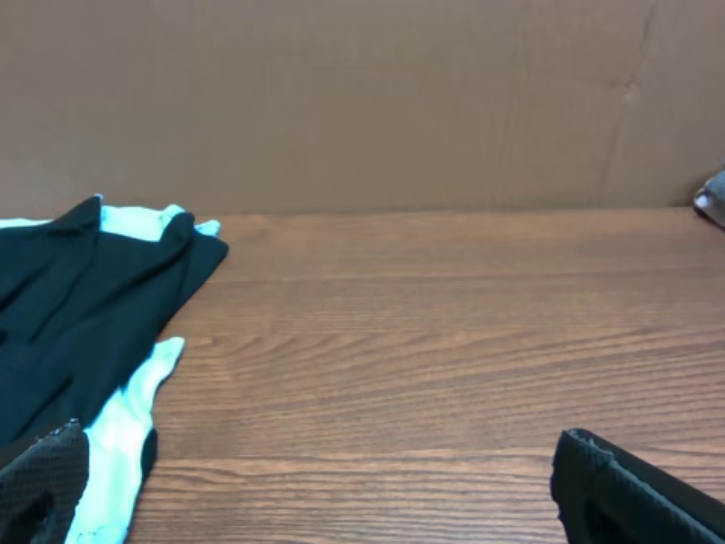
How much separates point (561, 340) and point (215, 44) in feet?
1.46

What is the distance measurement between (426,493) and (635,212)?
1.715 ft

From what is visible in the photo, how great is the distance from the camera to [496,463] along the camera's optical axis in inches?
11.80

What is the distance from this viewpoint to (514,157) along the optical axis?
0.62 m

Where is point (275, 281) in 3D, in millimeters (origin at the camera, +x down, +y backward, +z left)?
(10, -473, 85)

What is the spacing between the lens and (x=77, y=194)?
57.5cm

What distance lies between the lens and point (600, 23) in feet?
1.82

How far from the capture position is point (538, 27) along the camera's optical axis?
0.55 meters

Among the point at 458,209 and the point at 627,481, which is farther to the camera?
the point at 458,209

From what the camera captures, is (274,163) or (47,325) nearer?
(47,325)

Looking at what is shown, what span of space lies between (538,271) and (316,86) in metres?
0.31

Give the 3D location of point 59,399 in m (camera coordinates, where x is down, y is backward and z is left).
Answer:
(0.077, -0.281, 0.183)

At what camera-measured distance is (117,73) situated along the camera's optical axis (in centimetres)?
51.2

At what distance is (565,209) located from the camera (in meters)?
0.65

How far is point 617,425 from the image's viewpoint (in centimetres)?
33.0

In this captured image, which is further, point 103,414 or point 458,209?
point 458,209

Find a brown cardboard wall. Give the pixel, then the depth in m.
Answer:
[322,91], 0.550 m

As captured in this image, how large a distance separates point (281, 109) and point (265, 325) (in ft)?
0.89
